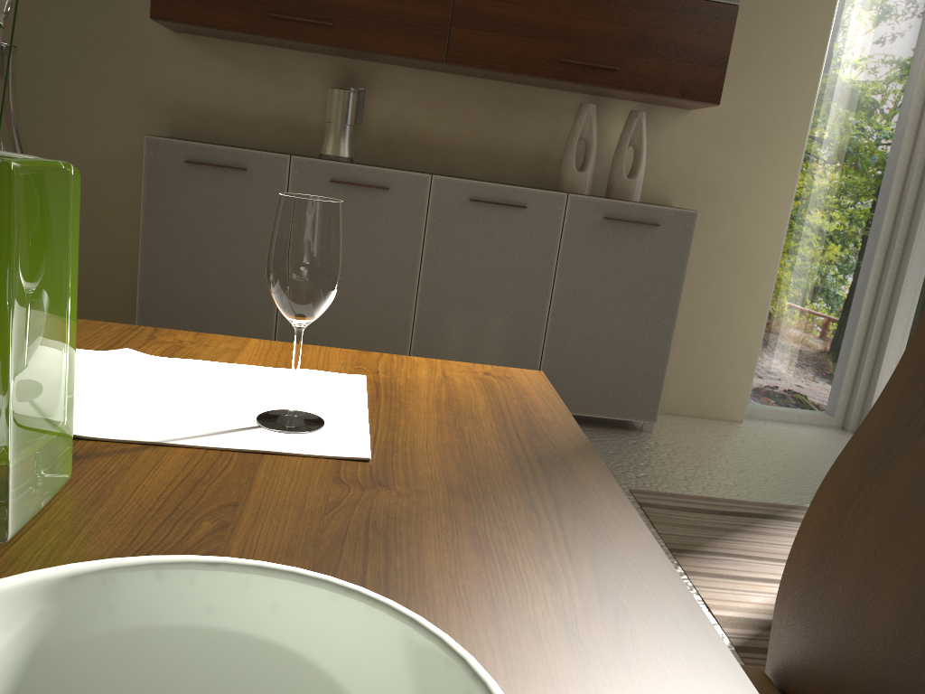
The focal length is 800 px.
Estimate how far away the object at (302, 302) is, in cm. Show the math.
Edge pixels: (311, 195), (287, 431)
Actual size ~ 23.9 cm
Size in pixels = sqrt((311 - 287)**2 + (431 - 195)**2) = 237 px
Depth = focal length * actual size / size in pixels = 800 * 23.9 / 237 = 80.7 cm
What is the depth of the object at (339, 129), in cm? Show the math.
Edge pixels: (351, 88), (341, 162)
Actual size ~ 31.6 cm
Size in pixels = sqrt((351 - 341)**2 + (162 - 88)**2) = 75 px
Depth = focal length * actual size / size in pixels = 800 * 31.6 / 75 = 337.1 cm
